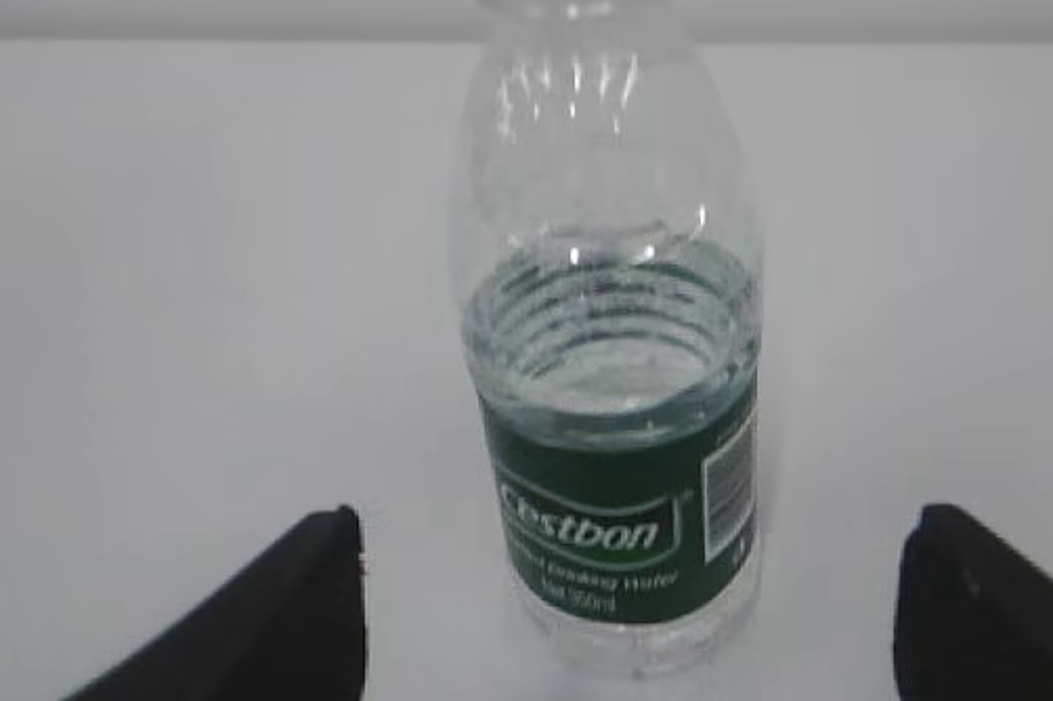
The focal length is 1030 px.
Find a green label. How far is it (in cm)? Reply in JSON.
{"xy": [619, 538], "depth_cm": 19.8}
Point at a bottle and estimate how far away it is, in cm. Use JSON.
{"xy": [607, 248], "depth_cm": 17.9}
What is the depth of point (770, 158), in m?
0.423
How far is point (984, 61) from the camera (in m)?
0.480
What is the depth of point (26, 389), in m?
0.332
